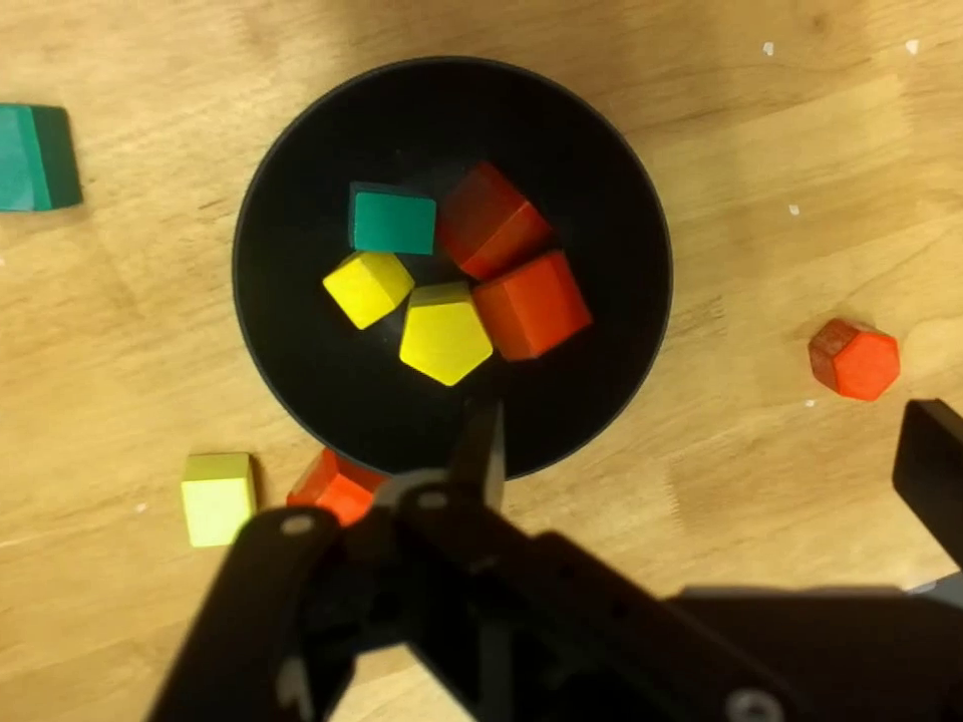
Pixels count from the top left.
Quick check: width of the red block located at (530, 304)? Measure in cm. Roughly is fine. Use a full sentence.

The real-world width of the red block located at (530, 304) is close to 4 centimetres.

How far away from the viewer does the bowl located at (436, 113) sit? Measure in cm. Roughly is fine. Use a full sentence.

Looking through the camera, the bowl located at (436, 113) is about 31 centimetres away.

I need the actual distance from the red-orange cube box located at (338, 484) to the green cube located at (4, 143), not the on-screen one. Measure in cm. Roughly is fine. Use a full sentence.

The real-world distance between the red-orange cube box located at (338, 484) and the green cube located at (4, 143) is approximately 19 centimetres.

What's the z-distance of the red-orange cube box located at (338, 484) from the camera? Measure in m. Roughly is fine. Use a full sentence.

The range from the camera to the red-orange cube box located at (338, 484) is 0.34 metres.

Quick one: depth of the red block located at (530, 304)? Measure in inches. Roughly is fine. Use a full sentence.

The red block located at (530, 304) lies at roughly 13 inches from the camera.

